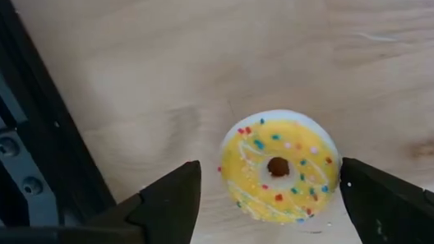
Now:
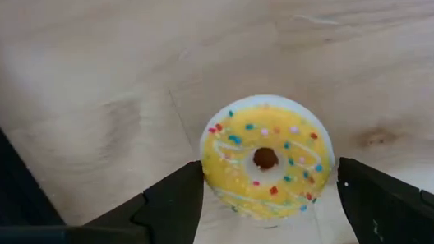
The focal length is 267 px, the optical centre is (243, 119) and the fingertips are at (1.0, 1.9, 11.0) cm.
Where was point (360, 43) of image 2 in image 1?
[415, 58]
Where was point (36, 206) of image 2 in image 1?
[103, 199]
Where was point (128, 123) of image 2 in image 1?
[189, 128]
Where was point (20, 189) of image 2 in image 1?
[91, 183]
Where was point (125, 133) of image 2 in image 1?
[185, 137]
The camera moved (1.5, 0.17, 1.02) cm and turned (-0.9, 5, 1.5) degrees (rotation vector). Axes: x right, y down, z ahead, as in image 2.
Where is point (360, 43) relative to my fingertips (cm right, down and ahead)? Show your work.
Match in image 1: (415, 58)
Lens distortion: small
Corrected for the turn = (415, 58) rotated by (0.9, -5, -1.5) degrees = (383, 53)
Parallax in x = 383 − 360 = 23 px
Pixels from centre = 383 − 243 = 140 px
Depth = (focal length × move right − pixels from centre × move ahead) ÷ parallax = (267 × 1.5 − 140 × 1.02) ÷ 23 = (400.5 − 142.8) ÷ 23 = 257.7 ÷ 23 = 11.2 cm
Right of the camera = (x − centre x) × depth ÷ focal length = (360 − 243) × 11.2 ÷ 267 = 4.9 cm
Down from the camera = (y − centre y) × depth ÷ focal length = (43 − 119) × 11.2 ÷ 267 = -3.2 cm
Offset = (right, down, depth) − fingertips = (4.9, -3.2, 11.2) − (1.0, 1.9, 11.0) = (3.9, -5.1, 0.2) cm
Between the fingers? no
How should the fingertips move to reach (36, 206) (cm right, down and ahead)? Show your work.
Match in image 1: (103, 199)
Lens distortion: small
Corrected for the turn = (103, 199) rotated by (0.9, -5, -1.5) degrees = (75, 203)
Parallax in x = 75 − 36 = 39 px
Pixels from centre = 75 − 243 = -168 px
Depth = (focal length × move right − pixels from centre × move ahead) ÷ parallax = (267 × 1.5 − (-168) × 1.02) ÷ 39 = (400.5 − (-171.36)) ÷ 39 = 571.86 ÷ 39 = 14.7 cm
Right of the camera ≈ -11.6 cm
Down from the camera ≈ 4.8 cm
Offset = (right, down, depth) − fingertips = (-11.6, 4.8, 14.7) − (1.0, 1.9, 11.0) = (-12.6, 2.9, 3.7) cm
Between the fingers? no
